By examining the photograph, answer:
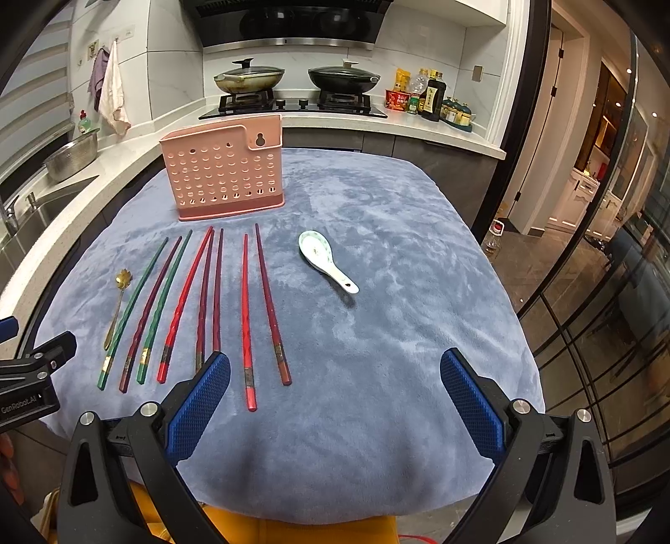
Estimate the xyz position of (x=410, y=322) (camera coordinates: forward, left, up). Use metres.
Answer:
(0.263, -0.077, -0.043)

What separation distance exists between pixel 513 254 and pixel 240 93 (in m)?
2.115

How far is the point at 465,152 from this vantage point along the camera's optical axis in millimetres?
891

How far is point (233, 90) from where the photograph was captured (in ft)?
2.668

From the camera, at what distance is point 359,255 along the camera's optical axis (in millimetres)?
327

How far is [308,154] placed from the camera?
59.2 centimetres

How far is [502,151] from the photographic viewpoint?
0.864 m

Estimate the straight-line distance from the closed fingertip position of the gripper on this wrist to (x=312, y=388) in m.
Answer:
0.101

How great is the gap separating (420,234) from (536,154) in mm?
2341

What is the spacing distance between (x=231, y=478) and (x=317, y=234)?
0.288 meters

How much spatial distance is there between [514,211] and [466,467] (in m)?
2.624

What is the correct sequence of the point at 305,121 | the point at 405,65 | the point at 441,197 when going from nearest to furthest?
the point at 441,197 → the point at 305,121 → the point at 405,65

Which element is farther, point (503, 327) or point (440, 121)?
point (440, 121)

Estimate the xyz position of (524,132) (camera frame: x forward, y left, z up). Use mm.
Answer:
(806, -859, 684)

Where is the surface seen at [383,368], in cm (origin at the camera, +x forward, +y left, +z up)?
(22.6, -4.3, -8.0)

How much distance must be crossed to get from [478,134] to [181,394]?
143.4 centimetres

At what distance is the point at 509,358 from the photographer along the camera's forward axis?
0.233 meters

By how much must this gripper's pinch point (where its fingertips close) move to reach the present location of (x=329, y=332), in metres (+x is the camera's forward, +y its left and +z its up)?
(0.121, 0.008, -0.013)

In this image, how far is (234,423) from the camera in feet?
0.594

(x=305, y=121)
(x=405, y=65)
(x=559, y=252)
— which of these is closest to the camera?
(x=305, y=121)

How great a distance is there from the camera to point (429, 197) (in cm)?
46.6

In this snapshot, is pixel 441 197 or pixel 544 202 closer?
pixel 441 197

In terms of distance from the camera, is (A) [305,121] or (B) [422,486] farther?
(A) [305,121]

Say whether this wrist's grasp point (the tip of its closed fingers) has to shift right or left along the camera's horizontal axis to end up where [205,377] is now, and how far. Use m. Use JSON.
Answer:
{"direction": "left", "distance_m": 0.052}

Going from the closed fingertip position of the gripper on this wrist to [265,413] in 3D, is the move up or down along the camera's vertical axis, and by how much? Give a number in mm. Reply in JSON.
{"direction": "down", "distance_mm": 74}

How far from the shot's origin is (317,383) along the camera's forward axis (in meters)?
0.214

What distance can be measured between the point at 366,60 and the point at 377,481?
159.7 centimetres
